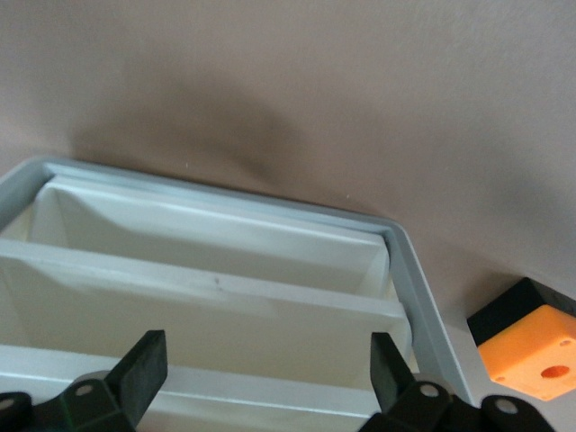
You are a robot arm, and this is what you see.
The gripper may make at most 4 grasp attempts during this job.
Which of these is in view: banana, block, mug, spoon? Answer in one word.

Block

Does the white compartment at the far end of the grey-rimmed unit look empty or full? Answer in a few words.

It looks empty

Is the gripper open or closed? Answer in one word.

Open

Check whether the distance from the camera to point (448,218) is below 30 inches. Return a boolean.

true

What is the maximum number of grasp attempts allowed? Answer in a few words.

4 attempts

Please tell me the depth of the spot at (206,297) as seen from the camera. Roughly is fine. Spell it out.

eight inches

